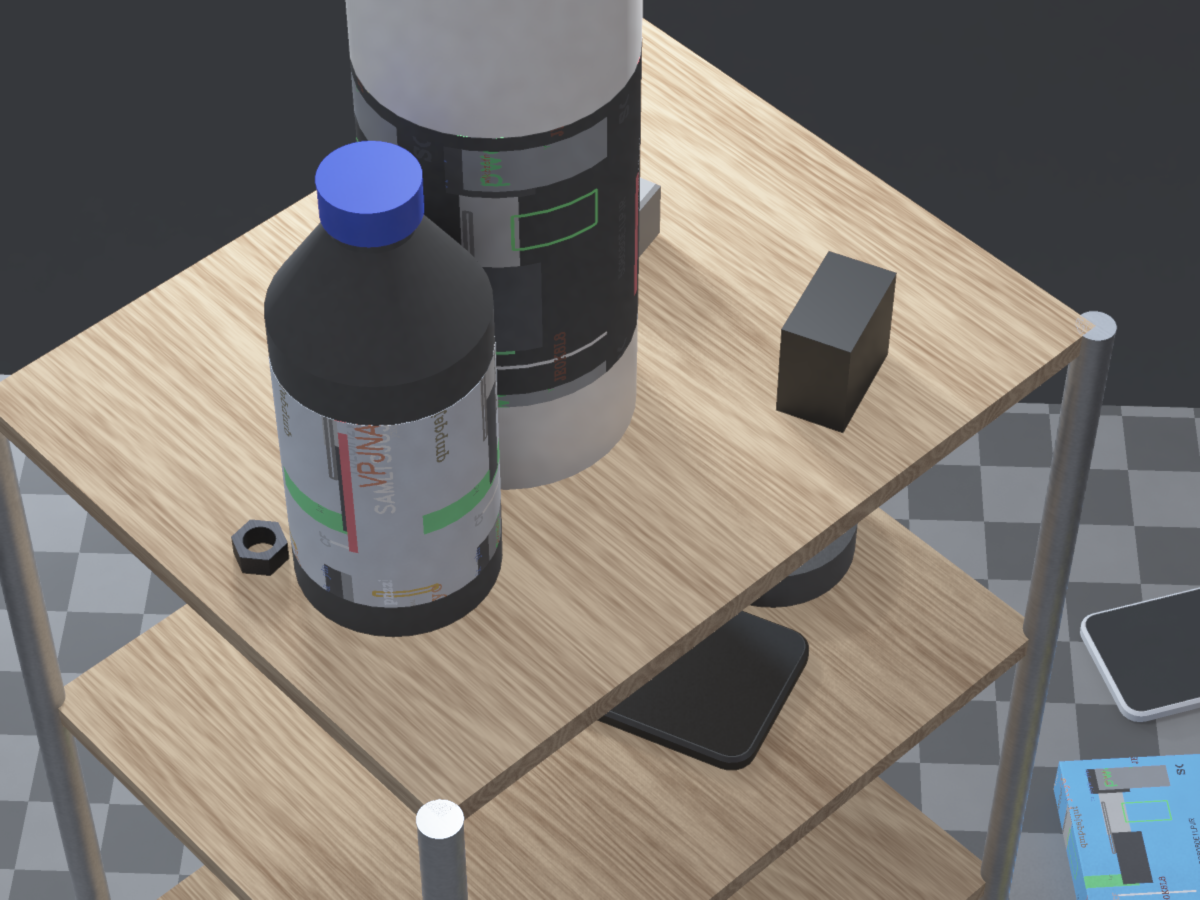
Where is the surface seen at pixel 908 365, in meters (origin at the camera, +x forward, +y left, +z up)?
(1.003, -0.106, 0.029)

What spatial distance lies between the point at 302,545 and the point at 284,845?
20.0cm

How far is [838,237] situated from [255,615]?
26.0 centimetres

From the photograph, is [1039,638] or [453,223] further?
[1039,638]

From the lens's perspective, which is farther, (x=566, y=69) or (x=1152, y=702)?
(x=1152, y=702)

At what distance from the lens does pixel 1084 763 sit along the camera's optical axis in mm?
1494

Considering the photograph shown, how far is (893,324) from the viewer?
101.6cm

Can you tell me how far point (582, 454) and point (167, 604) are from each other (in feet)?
2.224

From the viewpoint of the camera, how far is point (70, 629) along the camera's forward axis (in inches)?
62.39

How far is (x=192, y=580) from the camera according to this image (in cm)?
93.8

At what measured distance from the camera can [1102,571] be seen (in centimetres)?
161.3

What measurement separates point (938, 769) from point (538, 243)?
70.7 cm

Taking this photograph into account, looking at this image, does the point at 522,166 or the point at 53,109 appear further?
the point at 53,109

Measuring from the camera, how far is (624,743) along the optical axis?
1104mm

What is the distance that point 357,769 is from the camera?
109.6 centimetres

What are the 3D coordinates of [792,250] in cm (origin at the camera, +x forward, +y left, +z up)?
(104.0, -6.8, 7.1)

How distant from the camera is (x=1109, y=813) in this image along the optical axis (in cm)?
147.3
